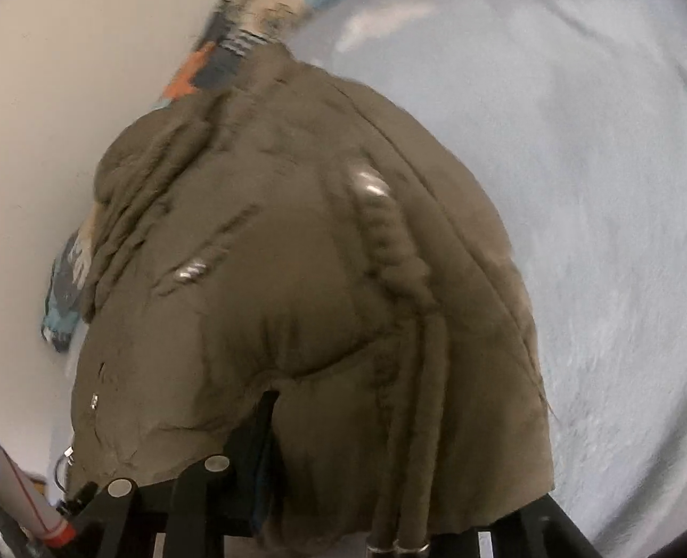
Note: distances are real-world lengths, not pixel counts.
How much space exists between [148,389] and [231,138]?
233mm

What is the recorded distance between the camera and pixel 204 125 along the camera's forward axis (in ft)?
0.923

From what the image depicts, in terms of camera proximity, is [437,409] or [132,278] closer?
[437,409]

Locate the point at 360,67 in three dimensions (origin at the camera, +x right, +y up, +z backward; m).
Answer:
(0.018, 0.188, -0.247)

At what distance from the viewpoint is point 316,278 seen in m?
0.111

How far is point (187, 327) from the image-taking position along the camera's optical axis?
6.35 inches

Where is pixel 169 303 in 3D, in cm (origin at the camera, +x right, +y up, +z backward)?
(-10.9, -1.3, -18.7)

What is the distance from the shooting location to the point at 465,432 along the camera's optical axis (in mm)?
66

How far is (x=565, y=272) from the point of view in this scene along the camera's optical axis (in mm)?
89

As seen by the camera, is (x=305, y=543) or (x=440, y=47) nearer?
(x=305, y=543)

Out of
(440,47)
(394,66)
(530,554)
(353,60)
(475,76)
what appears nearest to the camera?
(530,554)

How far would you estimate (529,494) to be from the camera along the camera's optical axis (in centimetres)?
5.3

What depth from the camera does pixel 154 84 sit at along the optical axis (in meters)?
0.897

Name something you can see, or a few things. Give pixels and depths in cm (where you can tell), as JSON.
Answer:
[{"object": "red band", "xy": [59, 535]}, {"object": "jacket", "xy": [466, 286], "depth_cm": 7.9}]

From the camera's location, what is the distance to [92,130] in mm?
903

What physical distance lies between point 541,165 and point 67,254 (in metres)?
1.298

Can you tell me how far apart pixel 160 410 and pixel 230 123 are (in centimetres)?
26.7

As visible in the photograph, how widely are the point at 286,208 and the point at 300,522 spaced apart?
12.1 centimetres
